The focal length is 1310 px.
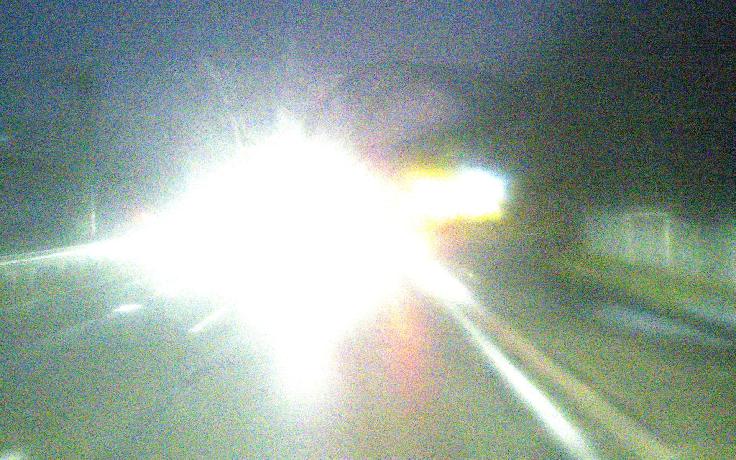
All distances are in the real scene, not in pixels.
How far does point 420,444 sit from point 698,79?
1071 inches

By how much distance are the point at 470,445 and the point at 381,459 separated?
0.69 m

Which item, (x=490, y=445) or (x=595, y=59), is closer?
(x=490, y=445)

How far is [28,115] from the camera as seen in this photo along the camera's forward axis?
1625 inches

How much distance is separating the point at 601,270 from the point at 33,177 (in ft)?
70.3

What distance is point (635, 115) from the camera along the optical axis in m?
33.2

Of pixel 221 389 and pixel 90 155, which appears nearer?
pixel 221 389

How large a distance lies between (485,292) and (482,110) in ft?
32.2

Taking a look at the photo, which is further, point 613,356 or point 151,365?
point 151,365

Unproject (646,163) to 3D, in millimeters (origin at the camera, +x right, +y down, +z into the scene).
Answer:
(7492, -1634, 34975)

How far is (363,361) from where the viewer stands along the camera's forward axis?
13.4m

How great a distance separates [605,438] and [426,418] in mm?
1475

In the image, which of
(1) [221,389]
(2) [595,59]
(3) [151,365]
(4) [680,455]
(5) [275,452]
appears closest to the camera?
(4) [680,455]

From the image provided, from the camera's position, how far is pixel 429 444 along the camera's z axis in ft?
28.1

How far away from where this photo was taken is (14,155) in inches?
1625

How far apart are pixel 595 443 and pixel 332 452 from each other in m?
1.67

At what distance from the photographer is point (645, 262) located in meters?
26.4

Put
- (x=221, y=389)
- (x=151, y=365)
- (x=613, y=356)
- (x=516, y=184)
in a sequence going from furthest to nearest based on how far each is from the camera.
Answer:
(x=516, y=184), (x=151, y=365), (x=613, y=356), (x=221, y=389)

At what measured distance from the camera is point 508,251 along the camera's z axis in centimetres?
7113

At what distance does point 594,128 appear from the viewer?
34425mm

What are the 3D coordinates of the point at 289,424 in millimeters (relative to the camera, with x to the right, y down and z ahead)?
(-546, 1426, 9458)

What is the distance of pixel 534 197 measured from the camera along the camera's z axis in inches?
2476

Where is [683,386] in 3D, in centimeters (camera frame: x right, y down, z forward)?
(246, 124, 1016)
